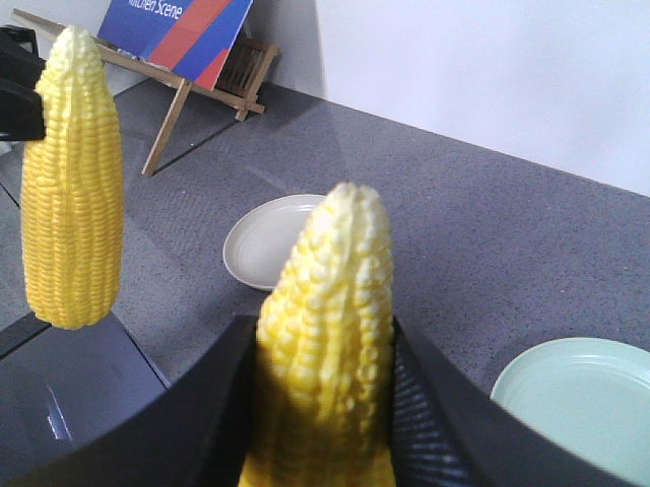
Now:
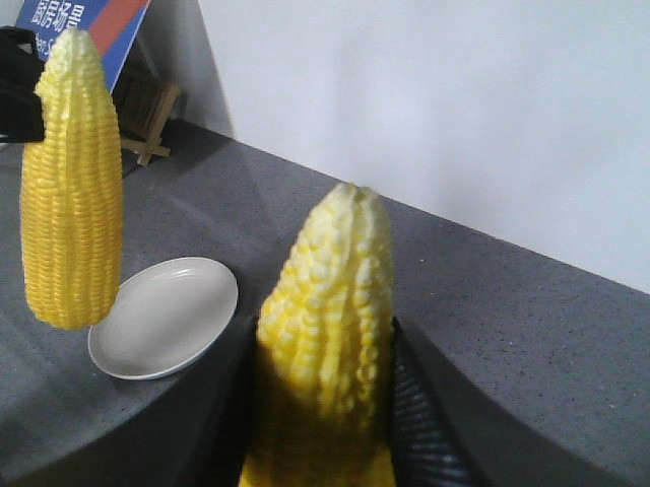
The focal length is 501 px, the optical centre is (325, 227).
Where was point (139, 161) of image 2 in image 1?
[237, 117]
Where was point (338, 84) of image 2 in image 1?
[449, 39]
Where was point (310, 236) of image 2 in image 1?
moved
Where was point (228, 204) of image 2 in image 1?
[329, 154]
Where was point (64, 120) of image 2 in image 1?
moved
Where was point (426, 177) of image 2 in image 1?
[529, 127]
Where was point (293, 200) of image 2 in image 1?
[392, 151]
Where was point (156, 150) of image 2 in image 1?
[253, 107]
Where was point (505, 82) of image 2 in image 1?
[626, 31]
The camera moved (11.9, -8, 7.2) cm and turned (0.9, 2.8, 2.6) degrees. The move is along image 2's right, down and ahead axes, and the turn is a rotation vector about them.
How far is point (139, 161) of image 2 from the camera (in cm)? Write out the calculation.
Same point in image 1: (237, 117)
Lens distortion: small
Without the rotation = (237, 117) rotated by (-0.9, -2.8, -2.6) degrees = (207, 129)
Parallax in x = 207 - 139 = 68 px
Pixels from centre = 207 - 325 = -118 px
Depth = (focal length * move right - pixels from centre * move ahead) / parallax = (501 * 11.9 - (-118) * 7.2) / 68 = (5961.9 - (-849.6)) / 68 = 6811.5 / 68 = 100.2 cm
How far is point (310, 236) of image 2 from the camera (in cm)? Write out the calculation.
Same point in image 1: it moved, so can't triangulate
Depth ≈ 10.3 cm
